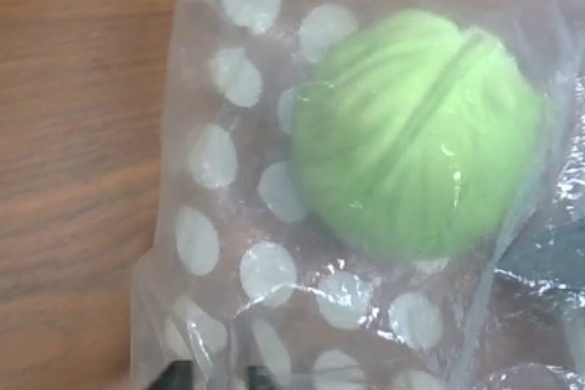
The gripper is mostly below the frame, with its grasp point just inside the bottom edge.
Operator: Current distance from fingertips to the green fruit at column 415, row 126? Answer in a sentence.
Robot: From the fingertips, the distance to the green fruit at column 415, row 126 comes to 0.136 m.
